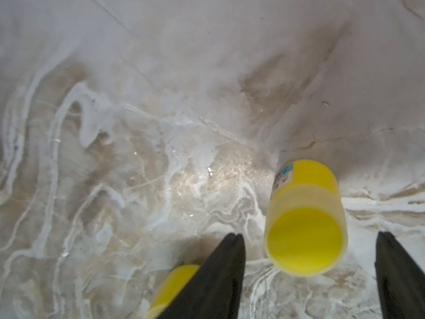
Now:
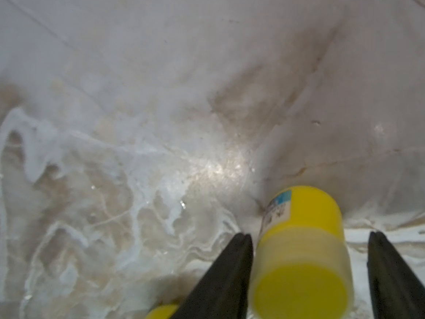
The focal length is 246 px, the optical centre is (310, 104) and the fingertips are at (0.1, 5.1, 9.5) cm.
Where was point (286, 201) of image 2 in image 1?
[289, 171]
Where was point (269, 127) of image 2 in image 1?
[287, 105]
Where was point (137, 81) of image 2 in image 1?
[182, 64]
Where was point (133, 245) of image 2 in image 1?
[164, 207]
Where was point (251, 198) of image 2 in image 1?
[268, 167]
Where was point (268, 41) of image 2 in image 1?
[290, 35]
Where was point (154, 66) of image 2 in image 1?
[197, 52]
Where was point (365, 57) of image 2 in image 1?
[367, 50]
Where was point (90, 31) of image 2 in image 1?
[149, 22]
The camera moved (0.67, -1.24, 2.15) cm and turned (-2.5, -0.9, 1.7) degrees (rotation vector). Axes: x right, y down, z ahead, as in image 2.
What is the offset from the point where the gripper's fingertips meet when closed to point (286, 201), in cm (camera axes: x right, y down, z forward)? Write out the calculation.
In image 1: (289, 171)
Lens distortion: small
With the camera's turn undone = (289, 171) rotated by (2.5, 0.9, -1.7) degrees = (295, 160)
Disparity in y = 160 − 201 = -41 px
Pixels from centre = 160 − 104 = 56 px
Depth = (focal length × move down − pixels from centre × move ahead) / disparity = (246 × (-1.24) − 56 × 2.15) / (-41) = (-305.04 − 120.4) / (-41) = -425.44 / (-41) = 10.4 cm
Right of the camera ≈ -1.0 cm
Down from the camera ≈ 3.8 cm
Offset = (right, down, depth) − fingertips = (-1.0, 3.8, 10.4) − (0.1, 5.1, 9.5) = (-1.1, -1.3, 0.9) cm
Between the fingers? maybe
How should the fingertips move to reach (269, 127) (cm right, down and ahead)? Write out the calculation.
In image 1: (287, 105)
Lens distortion: small
With the camera's turn undone = (287, 105) rotated by (2.5, 0.9, -1.7) degrees = (291, 95)
Disparity in y = 95 − 127 = -32 px
Pixels from centre = 95 − 104 = -9 px
Depth = (focal length × move down − pixels from centre × move ahead) / disparity = (246 × (-1.24) − (-9) × 2.15) / (-32) = (-305.04 − (-19.35)) / (-32) = -285.69 / (-32) = 8.9 cm
Right of the camera = (x − centre x) × depth / focal length = (269 − 310) × 8.9 / 246 = -1.5 cm
Down from the camera = (y − centre y) × depth / focal length = (127 − 104) × 8.9 / 246 = 0.8 cm
Offset = (right, down, depth) − fingertips = (-1.5, 0.8, 8.9) − (0.1, 5.1, 9.5) = (-1.6, -4.3, -0.6) cm
Between the fingers? no
